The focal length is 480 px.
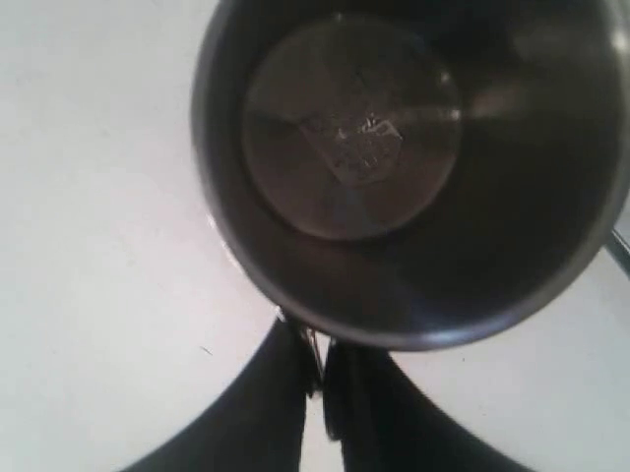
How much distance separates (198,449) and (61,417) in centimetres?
16.8

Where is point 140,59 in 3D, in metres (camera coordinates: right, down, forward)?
(-0.067, -0.060, 0.190)

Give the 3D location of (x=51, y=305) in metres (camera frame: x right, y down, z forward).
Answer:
(-0.104, 0.036, 0.195)

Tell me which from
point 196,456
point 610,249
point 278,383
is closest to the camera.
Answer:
point 196,456

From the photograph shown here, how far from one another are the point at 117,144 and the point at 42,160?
30 millimetres

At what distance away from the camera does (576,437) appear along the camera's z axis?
0.19 meters

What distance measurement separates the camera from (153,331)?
195 mm

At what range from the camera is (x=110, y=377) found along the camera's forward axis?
0.20 m

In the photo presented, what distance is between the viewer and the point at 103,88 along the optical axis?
0.19 m

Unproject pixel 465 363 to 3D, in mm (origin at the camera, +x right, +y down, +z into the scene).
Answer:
(58, 58, 188)

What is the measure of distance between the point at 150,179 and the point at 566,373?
0.18 meters

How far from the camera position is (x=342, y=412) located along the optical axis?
79 mm

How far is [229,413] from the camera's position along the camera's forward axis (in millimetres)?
73

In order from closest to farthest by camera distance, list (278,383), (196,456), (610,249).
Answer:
(196,456)
(278,383)
(610,249)

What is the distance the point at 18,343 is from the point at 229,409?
162 mm

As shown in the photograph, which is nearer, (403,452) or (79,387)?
(403,452)

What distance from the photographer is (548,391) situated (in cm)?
18.7

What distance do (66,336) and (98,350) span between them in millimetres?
14

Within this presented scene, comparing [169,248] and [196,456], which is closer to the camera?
[196,456]

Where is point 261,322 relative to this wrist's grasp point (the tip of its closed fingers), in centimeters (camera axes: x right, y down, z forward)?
(-2.3, 1.1, 7.5)

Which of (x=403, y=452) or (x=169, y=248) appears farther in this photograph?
(x=169, y=248)

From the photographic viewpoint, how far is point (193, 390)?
196mm

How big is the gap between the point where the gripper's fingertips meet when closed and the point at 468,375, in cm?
9.5

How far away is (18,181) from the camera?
192 mm

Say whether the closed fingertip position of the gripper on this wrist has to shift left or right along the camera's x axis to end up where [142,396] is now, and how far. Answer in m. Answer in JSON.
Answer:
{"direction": "left", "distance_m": 0.071}

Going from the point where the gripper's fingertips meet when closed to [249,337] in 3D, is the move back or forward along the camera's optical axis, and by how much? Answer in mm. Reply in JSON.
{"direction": "forward", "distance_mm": 75}

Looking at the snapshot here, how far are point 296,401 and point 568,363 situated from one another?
149 mm
